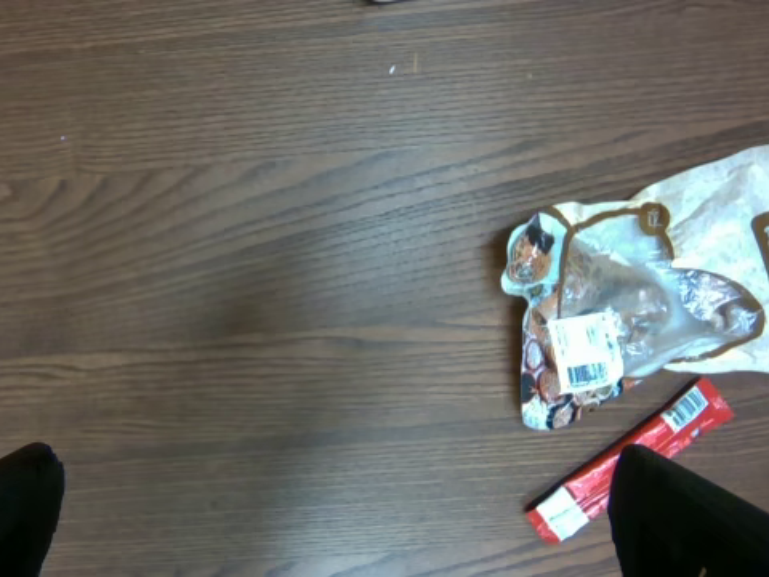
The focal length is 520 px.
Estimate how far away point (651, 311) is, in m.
0.342
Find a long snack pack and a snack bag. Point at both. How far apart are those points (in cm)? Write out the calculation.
Long snack pack: at (699, 411), depth ≈ 35.8 cm
Snack bag: at (676, 279), depth ≈ 34.4 cm
Difference across the image ≈ 9.4 cm
Depth difference = 35.8 − 34.4 = 1.4 cm
Straight-line distance = √(difference across the image² + depth difference²) = √(9.4² + 1.4²) = 9.5 cm
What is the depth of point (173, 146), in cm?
36.2
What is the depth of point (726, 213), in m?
0.334
